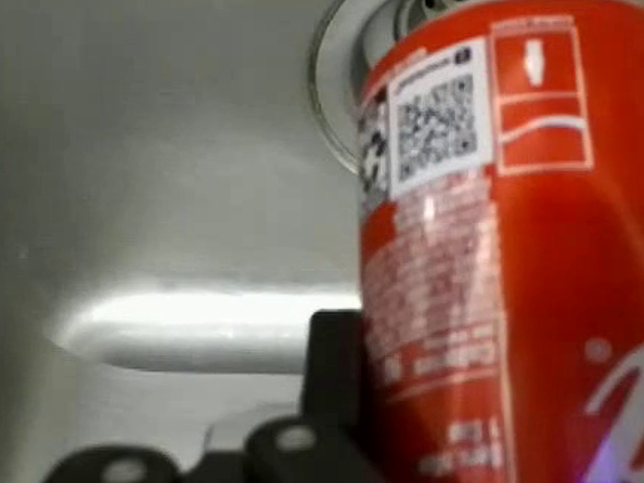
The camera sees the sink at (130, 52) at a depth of 36.9 cm.
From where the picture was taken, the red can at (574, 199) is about 13.7 cm away.
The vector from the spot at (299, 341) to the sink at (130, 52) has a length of 13.2 cm.
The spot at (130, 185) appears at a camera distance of 41.0 cm.
